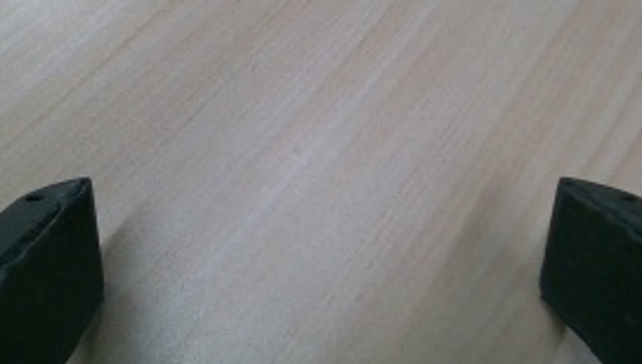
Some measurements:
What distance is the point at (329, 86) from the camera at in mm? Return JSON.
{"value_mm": 127}
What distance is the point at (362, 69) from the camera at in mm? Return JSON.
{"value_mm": 130}
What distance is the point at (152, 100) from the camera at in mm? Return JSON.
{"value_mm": 120}
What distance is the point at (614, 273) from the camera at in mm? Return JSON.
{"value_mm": 77}
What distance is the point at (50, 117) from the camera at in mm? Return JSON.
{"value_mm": 115}
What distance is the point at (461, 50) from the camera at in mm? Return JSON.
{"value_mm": 135}
